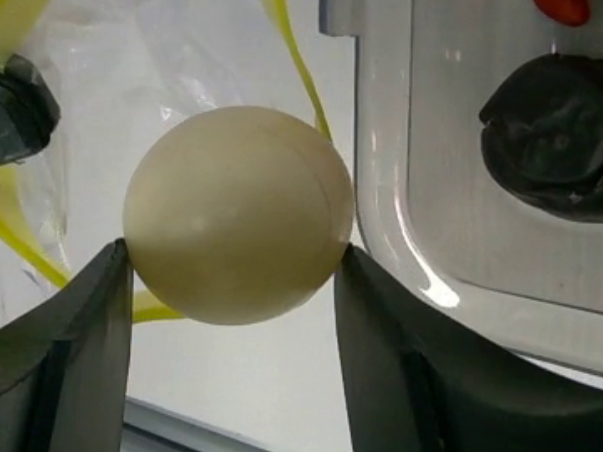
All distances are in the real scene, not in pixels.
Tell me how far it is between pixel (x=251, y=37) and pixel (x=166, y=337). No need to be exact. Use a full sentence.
Taking depth into account, pixel (x=251, y=37) and pixel (x=166, y=337) are 19 centimeters apart.
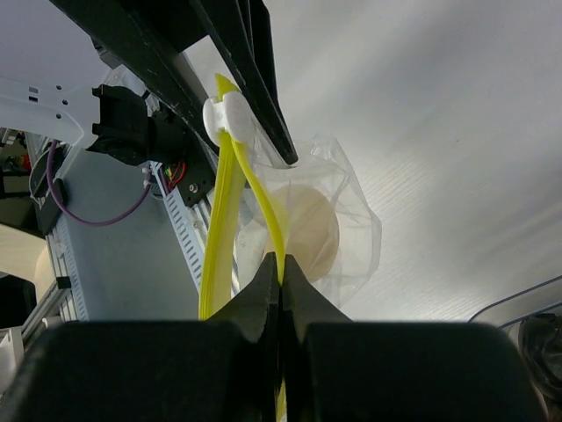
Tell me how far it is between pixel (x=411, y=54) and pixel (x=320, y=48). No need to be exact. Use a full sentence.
Taking depth into account, pixel (x=411, y=54) and pixel (x=320, y=48) are 11 centimeters apart.
